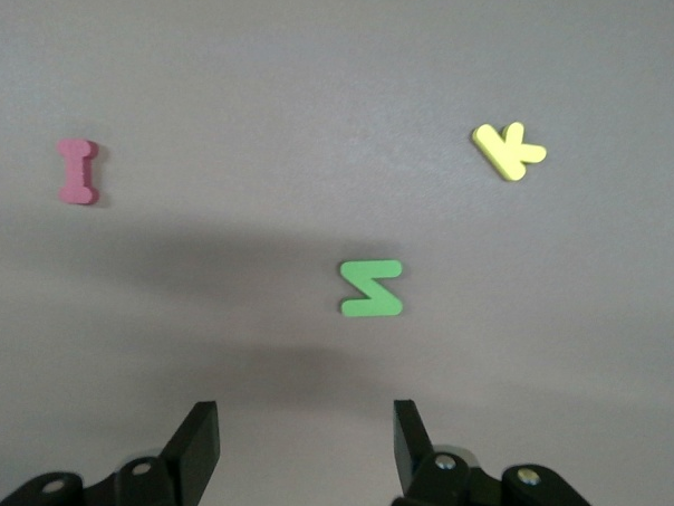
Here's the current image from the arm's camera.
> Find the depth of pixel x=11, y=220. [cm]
22.3 centimeters
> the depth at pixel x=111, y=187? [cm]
22.2 centimeters
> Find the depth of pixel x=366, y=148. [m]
0.222 meters
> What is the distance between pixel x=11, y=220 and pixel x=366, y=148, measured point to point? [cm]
18.9 centimeters
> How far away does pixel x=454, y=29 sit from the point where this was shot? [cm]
21.6 centimeters
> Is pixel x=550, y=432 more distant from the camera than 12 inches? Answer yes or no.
no
